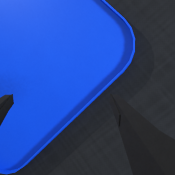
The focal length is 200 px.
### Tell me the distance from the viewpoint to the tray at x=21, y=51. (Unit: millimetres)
About 256 millimetres.

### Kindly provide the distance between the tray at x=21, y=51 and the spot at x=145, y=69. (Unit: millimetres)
I get 154 millimetres.

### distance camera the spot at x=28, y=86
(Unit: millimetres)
Depth: 253 millimetres.

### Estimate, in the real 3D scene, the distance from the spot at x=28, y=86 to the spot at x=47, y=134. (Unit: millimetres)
Estimated: 65 millimetres.

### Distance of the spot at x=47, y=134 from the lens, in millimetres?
The depth is 247 millimetres.

